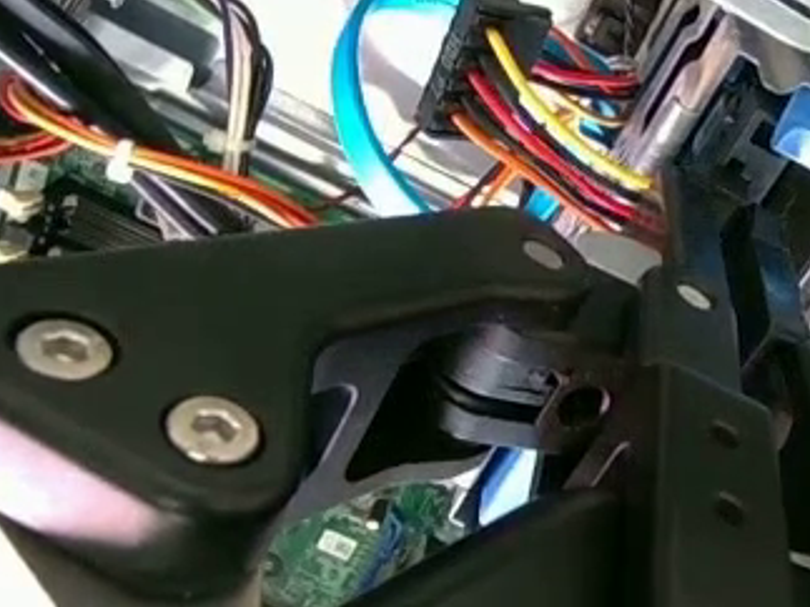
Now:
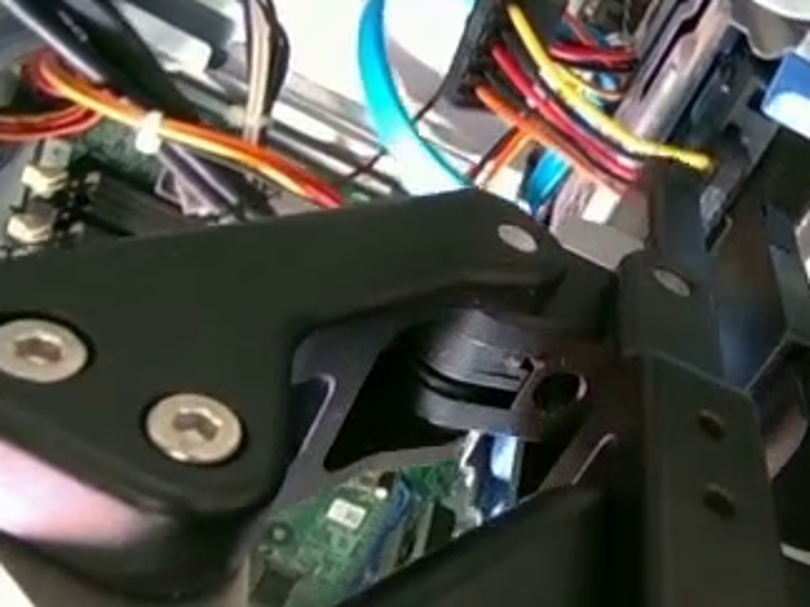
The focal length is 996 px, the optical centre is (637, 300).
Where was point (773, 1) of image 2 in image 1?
[787, 33]
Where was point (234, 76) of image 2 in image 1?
[217, 95]
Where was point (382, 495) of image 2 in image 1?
[374, 527]
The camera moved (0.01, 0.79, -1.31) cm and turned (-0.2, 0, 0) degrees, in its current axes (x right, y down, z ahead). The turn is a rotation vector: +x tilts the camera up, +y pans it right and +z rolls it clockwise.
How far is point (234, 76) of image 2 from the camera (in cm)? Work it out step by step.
Same point in image 1: (217, 95)
Lens distortion: small
Without the rotation = (217, 95) rotated by (0.2, 0, 0) degrees = (217, 91)
Parallax in x = 217 − 234 = -17 px
Pixels from centre = 217 − 637 = -420 px
Depth = (focal length × move right − pixels from centre × move ahead) ÷ parallax = (996 × 0.01 − (-420) × (-1.31)) ÷ (-17) = (9.96 − 550.2) ÷ (-17) = -540.24 ÷ (-17) = 31.8 cm
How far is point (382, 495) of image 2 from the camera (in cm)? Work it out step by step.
Same point in image 1: (374, 527)
Lens distortion: small
Without the rotation = (374, 527) rotated by (0.2, 0, 0) degrees = (374, 523)
Parallax in y = 523 − 495 = 28 px
Pixels from centre = 523 − 300 = 223 px
Depth = (focal length × move down − pixels from centre × move ahead) ÷ parallax = (996 × 0.79 − 223 × (-1.31)) ÷ 28 = (786.84 − (-292.13)) ÷ 28 = 1078.97 ÷ 28 = 38.5 cm
